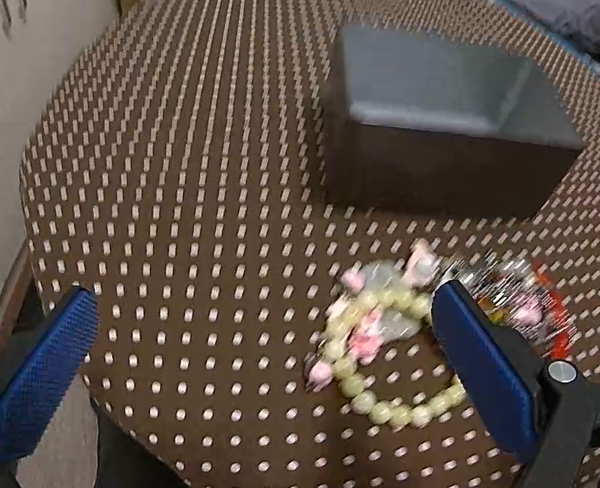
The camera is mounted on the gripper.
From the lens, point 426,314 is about 0.190 meters away.
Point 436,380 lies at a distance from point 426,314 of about 0.033 meters.
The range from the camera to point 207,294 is 0.194 meters.
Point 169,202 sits 0.219 meters from the camera.
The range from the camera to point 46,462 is 0.705 meters.
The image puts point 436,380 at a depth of 0.183 meters.
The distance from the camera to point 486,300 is 0.192 meters.
